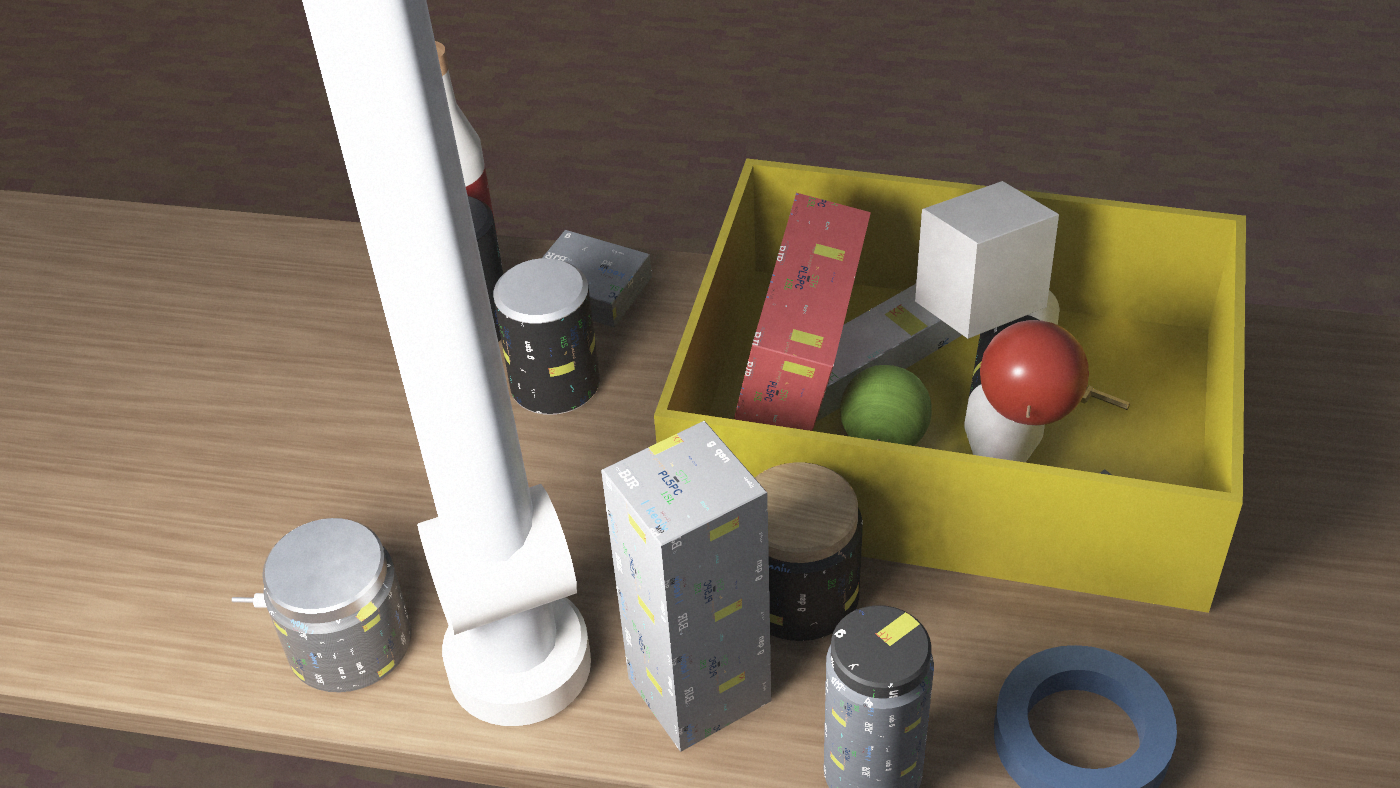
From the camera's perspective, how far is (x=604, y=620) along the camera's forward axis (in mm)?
1151

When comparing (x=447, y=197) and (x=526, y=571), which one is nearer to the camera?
(x=447, y=197)

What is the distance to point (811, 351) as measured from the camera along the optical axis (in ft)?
3.77

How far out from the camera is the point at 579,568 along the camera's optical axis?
1.19 meters

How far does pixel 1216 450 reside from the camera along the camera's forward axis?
1162 mm

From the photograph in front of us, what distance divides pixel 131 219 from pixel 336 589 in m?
0.60

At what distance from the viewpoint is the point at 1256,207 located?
8.951 ft

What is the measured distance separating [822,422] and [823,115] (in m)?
1.78

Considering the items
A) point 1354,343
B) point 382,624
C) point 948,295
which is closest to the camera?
point 382,624

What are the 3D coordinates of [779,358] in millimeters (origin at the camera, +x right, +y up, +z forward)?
(57, 26, 1151)

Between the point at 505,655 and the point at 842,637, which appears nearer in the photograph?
the point at 842,637

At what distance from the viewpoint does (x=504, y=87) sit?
3071 millimetres

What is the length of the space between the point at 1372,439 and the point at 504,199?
1.85m

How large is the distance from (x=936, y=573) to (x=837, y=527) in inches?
5.27

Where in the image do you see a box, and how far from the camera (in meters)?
[803, 314], 1.171 meters

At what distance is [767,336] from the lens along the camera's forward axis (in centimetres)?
115.3

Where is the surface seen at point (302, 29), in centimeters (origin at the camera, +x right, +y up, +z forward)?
(-80.7, 74.0, 324.4)

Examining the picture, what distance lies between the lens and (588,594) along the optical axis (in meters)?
1.17
